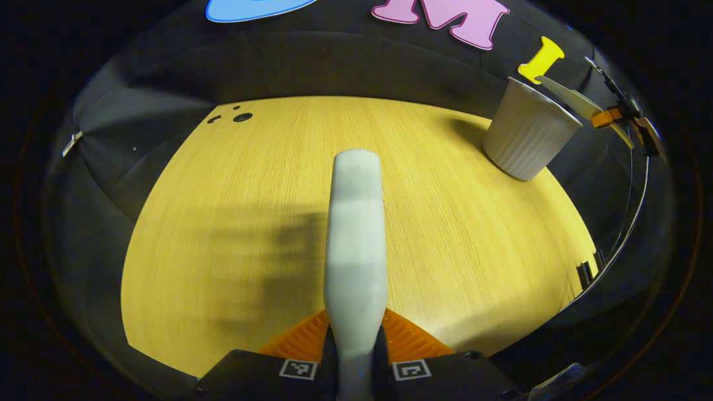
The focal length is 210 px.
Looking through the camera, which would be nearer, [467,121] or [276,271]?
[276,271]

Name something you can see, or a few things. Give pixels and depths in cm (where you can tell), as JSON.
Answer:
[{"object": "ribbed white bin", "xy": [527, 141]}, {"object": "smooth white broom", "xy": [356, 236], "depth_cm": 11.8}]

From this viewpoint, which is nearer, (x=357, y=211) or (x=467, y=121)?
(x=357, y=211)

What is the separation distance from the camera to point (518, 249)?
290mm

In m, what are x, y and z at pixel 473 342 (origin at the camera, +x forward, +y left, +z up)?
(0.185, -0.158, -0.209)

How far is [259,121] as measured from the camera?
0.456m

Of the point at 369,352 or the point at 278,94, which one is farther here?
the point at 278,94

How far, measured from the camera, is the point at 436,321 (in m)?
0.208

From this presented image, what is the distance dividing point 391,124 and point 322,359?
1.753 feet

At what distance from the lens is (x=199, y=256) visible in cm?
22.2

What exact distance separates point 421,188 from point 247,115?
1.613 feet

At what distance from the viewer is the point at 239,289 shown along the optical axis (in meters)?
0.206

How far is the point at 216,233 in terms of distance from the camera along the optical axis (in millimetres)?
250

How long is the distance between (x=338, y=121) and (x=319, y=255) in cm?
37.5

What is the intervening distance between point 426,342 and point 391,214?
234 mm

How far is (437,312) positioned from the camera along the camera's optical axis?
8.49 inches

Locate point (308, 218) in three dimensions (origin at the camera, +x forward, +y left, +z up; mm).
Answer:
(287, 67, -28)

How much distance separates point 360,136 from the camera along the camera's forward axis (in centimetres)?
43.9
